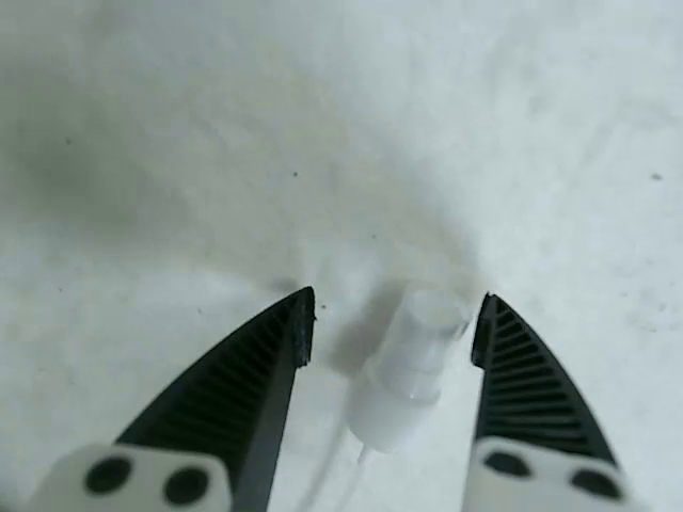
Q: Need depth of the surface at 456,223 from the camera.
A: Its depth is about 11.8 cm.
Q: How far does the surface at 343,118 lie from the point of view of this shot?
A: I'd estimate 10.7 cm.
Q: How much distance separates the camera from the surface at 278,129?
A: Roughly 10.9 cm from the viewpoint.
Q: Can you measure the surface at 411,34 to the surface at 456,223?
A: I get 4.4 cm.
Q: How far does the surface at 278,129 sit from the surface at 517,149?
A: They're about 5.4 cm apart.
